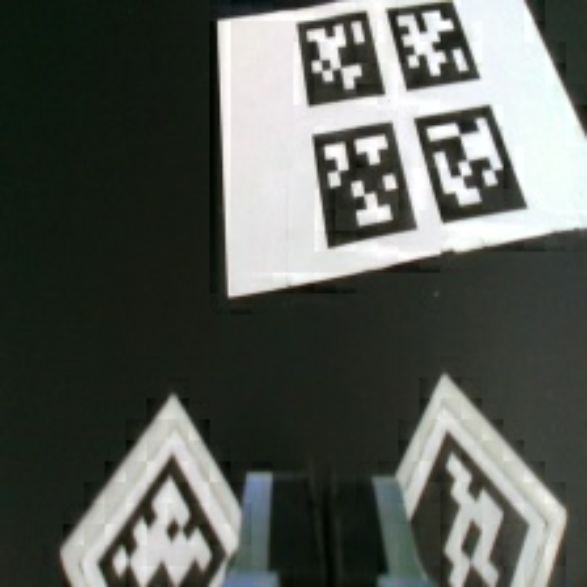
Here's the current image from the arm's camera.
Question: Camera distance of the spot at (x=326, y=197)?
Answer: 8.7 in

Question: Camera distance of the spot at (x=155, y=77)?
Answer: 10.0 in

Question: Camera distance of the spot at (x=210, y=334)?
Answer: 7.6 in

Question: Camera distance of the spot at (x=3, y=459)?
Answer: 6.7 in

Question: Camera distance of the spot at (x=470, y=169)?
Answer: 9.0 in

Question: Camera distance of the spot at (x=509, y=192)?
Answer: 8.8 in

